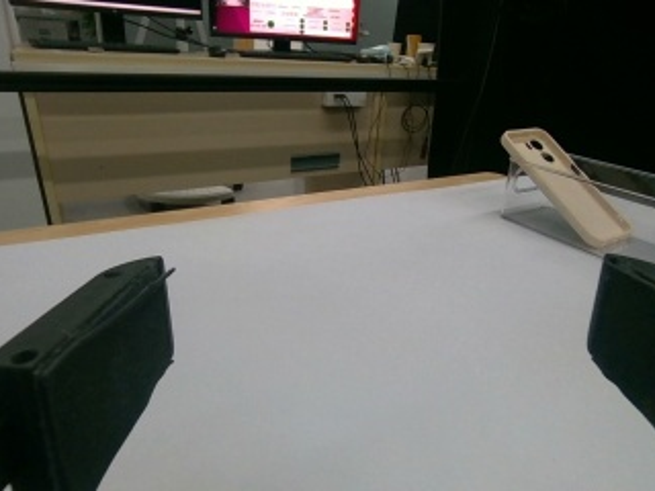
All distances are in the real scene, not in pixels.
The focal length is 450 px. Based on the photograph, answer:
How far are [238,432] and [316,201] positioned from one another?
0.43m

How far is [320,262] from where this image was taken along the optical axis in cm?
39.9

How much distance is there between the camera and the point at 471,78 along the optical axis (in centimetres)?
149.3

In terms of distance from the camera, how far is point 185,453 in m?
0.21

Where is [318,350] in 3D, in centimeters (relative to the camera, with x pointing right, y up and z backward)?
(-0.6, -6.7, -28.4)

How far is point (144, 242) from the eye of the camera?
423 mm

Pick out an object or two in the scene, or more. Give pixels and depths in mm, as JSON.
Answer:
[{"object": "beige phone case", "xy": [565, 187], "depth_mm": 488}]

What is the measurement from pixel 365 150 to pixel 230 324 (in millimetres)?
1571

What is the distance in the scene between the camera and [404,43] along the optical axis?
6.395 ft

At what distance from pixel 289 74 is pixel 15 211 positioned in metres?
0.94

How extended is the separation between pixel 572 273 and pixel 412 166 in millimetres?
1587

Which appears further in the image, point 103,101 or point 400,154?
point 400,154

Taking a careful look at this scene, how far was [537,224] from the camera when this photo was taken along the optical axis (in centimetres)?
50.6

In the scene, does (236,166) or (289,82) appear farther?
(236,166)

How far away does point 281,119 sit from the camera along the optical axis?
1580 millimetres

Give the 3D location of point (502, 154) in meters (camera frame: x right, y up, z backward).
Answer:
(0.583, 0.304, -1.470)

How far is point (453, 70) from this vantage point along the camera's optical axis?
1532 millimetres

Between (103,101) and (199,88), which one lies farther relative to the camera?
(103,101)
